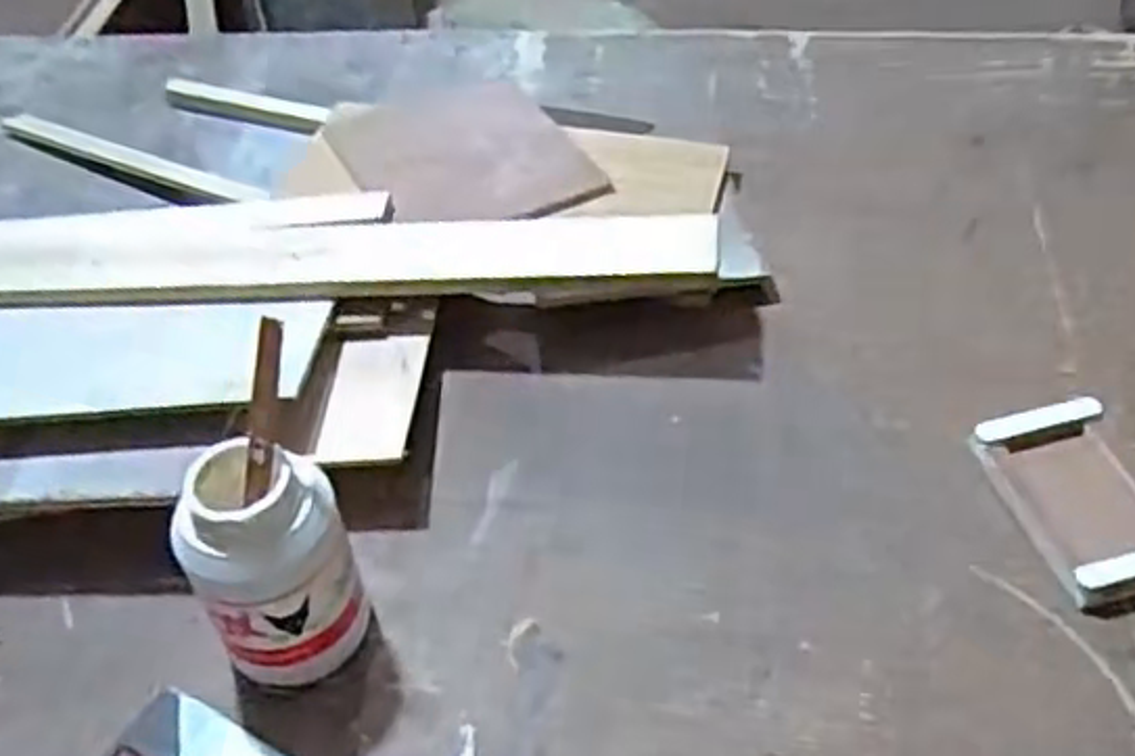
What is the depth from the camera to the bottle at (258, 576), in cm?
75.1
